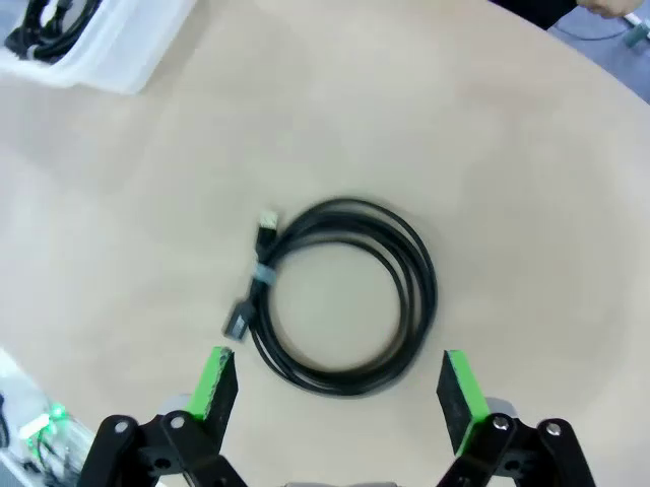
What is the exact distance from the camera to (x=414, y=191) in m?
0.28

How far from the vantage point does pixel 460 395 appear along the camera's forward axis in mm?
106

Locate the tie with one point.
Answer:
(265, 277)

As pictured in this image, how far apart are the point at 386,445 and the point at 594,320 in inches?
8.61

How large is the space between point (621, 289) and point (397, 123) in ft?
0.83

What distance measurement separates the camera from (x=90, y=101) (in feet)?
1.04

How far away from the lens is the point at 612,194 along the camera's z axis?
25.5 centimetres

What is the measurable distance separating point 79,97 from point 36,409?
1.804 feet

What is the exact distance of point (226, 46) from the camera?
0.29 meters

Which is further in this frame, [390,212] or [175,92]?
[175,92]

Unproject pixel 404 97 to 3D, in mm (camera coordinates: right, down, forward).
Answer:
(64, -124, 276)

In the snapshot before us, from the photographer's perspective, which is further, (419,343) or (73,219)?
(73,219)

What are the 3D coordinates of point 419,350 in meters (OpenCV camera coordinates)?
(0.076, 0.080, 0.282)

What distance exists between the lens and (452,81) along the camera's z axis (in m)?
0.27

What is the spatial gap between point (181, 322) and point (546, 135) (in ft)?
1.18

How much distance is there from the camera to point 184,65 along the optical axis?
29.9 cm

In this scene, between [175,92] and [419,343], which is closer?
[419,343]

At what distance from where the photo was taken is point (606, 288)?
26.0 centimetres
